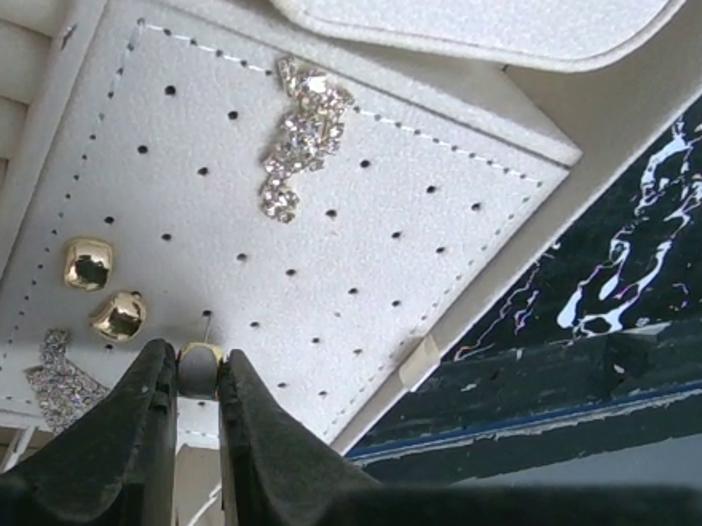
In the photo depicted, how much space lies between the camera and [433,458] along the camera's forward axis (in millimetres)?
396

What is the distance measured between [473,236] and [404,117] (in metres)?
0.037

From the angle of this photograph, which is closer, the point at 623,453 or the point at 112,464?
the point at 112,464

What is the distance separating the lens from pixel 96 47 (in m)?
0.101

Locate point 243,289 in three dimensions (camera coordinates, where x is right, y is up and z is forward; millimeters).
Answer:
(-23, -6, 145)

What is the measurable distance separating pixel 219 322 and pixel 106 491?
0.082 meters

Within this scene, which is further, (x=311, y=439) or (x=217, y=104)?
(x=217, y=104)

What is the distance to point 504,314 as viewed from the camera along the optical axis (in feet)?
1.055

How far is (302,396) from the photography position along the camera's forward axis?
17.4 centimetres

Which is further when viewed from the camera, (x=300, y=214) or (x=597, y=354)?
(x=597, y=354)

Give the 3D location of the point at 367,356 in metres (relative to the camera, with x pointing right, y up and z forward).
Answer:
(0.003, -0.023, 0.171)

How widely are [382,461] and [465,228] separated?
0.257m

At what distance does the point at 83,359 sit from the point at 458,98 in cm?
9.3

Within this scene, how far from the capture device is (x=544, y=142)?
142 millimetres

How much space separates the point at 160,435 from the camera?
0.312ft

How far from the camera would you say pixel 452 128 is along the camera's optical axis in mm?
133

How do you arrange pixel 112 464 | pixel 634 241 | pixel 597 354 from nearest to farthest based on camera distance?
pixel 112 464, pixel 634 241, pixel 597 354

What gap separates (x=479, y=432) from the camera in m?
0.391

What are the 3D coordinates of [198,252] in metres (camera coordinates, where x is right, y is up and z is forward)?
(-0.030, 0.002, 0.135)

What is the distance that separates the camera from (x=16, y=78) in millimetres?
105

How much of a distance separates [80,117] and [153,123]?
1.2 cm

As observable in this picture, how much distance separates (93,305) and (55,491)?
7.3 centimetres

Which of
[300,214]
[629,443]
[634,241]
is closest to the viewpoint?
[300,214]
